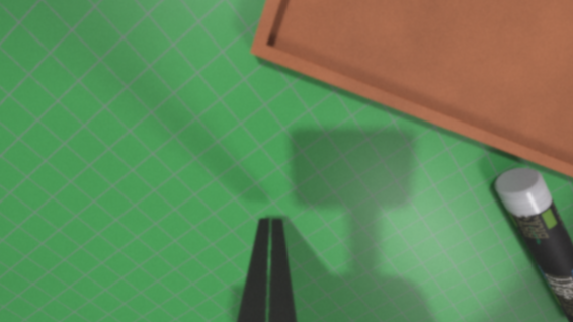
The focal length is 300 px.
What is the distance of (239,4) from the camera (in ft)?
0.344

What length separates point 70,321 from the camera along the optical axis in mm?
162

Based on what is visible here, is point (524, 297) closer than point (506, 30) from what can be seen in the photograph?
No

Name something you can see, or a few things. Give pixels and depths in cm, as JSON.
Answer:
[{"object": "marker", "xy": [553, 251], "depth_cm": 13.3}]

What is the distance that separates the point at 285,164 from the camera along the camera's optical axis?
13.0 centimetres

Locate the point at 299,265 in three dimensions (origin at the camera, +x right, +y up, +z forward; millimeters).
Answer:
(6, -53, 152)

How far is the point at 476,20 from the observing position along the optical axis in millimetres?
107

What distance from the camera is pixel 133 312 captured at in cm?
16.1

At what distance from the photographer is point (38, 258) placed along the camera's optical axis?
14.5cm

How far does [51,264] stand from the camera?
147 millimetres

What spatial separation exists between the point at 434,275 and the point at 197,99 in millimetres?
146

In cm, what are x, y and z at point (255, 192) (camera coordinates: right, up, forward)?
(-1.4, -1.4, 13.5)

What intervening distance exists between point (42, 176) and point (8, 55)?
0.162 feet

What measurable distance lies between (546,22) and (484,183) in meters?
0.066

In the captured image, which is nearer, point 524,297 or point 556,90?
point 556,90

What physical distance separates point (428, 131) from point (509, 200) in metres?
0.045

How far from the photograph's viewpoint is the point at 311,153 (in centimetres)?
12.8
